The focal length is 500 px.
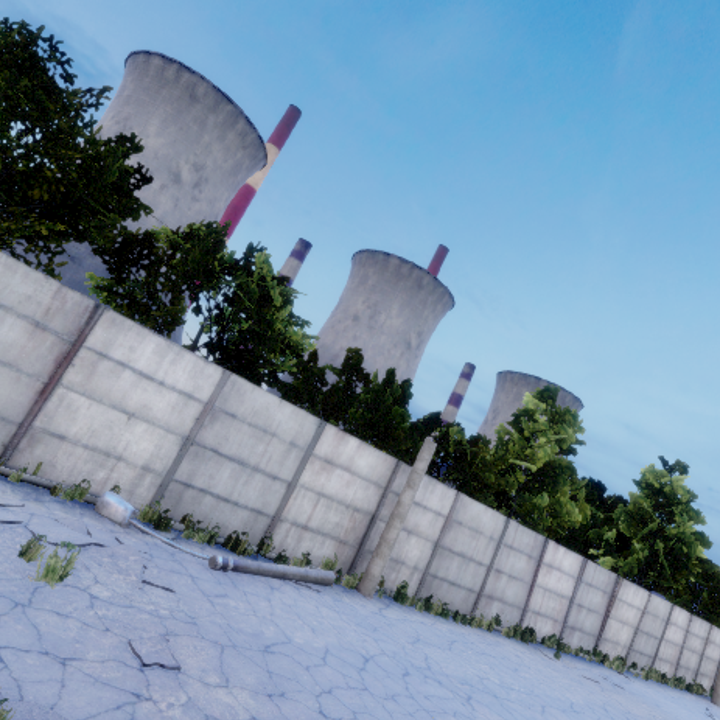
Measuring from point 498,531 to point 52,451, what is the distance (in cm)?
1411

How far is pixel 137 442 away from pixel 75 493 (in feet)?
5.21

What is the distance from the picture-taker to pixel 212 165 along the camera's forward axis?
78074mm

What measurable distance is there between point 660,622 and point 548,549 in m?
10.7

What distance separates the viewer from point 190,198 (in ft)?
251

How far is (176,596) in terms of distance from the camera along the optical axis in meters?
8.04

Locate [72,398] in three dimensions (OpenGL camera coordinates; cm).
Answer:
(-595, -82, -1083)

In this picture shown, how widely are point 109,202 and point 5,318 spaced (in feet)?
21.7

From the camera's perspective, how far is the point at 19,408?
10.4 metres

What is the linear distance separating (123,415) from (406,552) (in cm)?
934

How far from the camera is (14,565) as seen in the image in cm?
669

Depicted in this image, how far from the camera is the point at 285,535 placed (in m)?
13.5

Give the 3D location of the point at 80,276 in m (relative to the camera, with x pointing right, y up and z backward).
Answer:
(-35.08, 10.55, -65.58)

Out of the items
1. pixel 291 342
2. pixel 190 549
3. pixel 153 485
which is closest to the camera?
pixel 190 549

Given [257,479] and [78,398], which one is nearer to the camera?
[78,398]

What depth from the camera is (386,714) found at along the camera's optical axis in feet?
23.6

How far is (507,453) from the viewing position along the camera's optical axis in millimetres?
24012

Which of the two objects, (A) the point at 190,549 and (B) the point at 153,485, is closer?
(A) the point at 190,549

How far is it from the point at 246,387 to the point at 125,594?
238 inches

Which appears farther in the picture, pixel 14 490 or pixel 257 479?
pixel 257 479

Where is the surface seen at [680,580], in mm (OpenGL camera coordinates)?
(18316, -12617, -27137)

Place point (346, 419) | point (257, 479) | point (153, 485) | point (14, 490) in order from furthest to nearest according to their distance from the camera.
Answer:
point (346, 419) → point (257, 479) → point (153, 485) → point (14, 490)

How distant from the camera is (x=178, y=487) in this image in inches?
474
